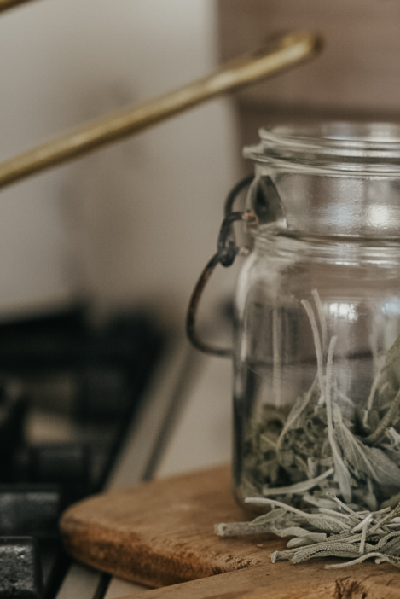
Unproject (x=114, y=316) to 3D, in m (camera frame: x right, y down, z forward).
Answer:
(-0.07, 0.01, 1.08)

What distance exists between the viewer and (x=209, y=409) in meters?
0.83

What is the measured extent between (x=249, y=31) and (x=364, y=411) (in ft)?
1.31

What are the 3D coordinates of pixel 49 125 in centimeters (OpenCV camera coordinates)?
(-13, -15, 109)

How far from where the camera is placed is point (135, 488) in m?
0.59

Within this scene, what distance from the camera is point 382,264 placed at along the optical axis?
530 mm

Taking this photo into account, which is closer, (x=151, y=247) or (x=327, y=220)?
(x=327, y=220)

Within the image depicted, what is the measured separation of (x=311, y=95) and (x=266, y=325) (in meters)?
0.30

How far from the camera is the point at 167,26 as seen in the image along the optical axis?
1.07 meters

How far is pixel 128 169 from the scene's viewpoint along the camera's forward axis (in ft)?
3.61

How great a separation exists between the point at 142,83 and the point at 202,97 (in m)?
0.50

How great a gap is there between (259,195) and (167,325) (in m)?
0.57

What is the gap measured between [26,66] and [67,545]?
61cm

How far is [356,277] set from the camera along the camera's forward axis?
0.54 meters

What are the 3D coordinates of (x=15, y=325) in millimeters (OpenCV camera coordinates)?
(-148, 21, 1022)

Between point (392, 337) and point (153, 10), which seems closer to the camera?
point (392, 337)

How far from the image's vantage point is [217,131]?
109cm

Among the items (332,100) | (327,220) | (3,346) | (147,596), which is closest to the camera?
(147,596)

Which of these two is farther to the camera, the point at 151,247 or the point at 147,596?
the point at 151,247

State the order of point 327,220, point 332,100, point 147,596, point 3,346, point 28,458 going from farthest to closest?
1. point 3,346
2. point 332,100
3. point 28,458
4. point 327,220
5. point 147,596

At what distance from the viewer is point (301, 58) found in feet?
1.93

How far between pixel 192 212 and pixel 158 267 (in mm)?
58

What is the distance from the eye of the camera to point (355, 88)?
807 mm
